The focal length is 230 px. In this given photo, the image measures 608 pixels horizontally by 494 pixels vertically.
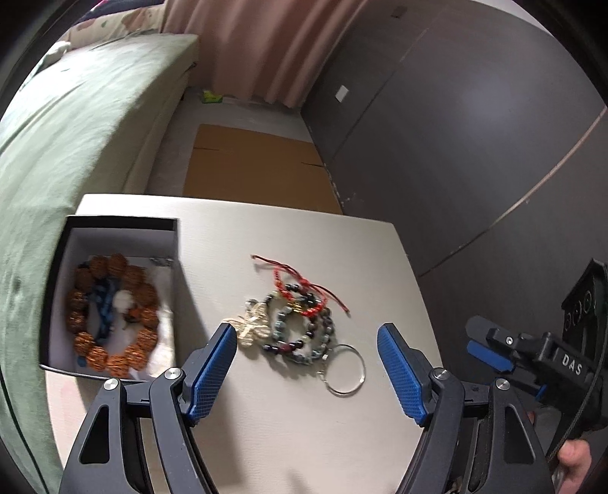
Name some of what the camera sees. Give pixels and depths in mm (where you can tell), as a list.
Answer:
- red cord bracelet (300, 285)
- green-covered bed (76, 113)
- dark wall (474, 133): 456 mm
- brown chunky-bead bracelet (113, 315)
- metal key ring (345, 368)
- black box (113, 227): 132 mm

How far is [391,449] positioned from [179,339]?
237 mm

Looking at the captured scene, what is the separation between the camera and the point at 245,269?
0.718 feet

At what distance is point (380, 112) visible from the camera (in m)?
0.78

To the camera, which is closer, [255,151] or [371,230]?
[371,230]

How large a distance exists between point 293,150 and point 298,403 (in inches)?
47.61

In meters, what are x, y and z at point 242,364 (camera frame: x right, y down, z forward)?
(-0.052, 0.083, 0.175)

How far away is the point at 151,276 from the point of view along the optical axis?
0.502 feet

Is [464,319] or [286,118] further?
[286,118]

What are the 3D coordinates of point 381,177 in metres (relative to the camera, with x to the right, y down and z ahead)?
(0.289, -0.332, 0.819)

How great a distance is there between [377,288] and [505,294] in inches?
17.12

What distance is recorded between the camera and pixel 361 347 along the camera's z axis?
22.8 cm

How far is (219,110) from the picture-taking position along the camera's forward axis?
43.25 inches

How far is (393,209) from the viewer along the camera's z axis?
0.77 m

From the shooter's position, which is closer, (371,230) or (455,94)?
(371,230)

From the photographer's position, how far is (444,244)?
59.4 cm

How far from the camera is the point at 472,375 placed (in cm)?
47.2

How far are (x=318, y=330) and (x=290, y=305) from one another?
0.117ft
